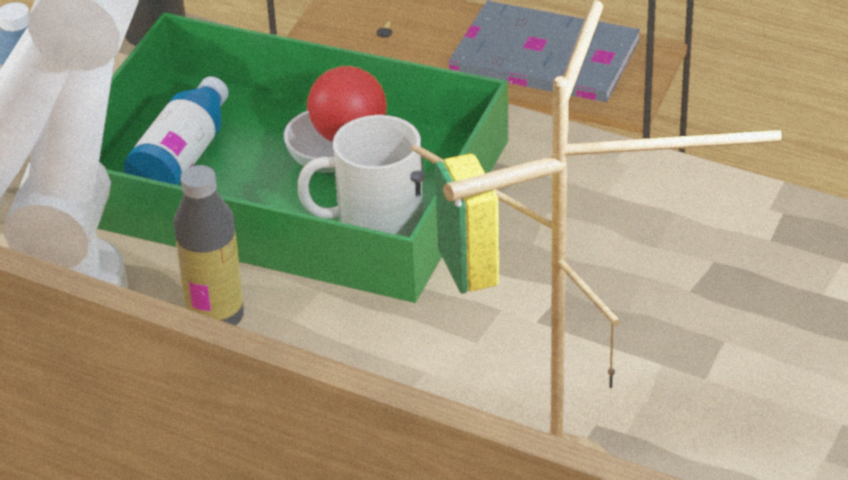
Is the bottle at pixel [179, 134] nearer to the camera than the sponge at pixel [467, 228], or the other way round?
sponge

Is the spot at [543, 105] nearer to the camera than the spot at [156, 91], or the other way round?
spot at [156, 91]

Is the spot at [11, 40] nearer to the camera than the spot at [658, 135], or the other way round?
spot at [11, 40]

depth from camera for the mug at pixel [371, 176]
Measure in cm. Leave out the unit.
200

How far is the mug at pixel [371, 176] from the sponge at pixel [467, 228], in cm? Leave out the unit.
43

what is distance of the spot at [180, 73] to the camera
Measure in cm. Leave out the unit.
230

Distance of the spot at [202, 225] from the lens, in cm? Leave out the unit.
192

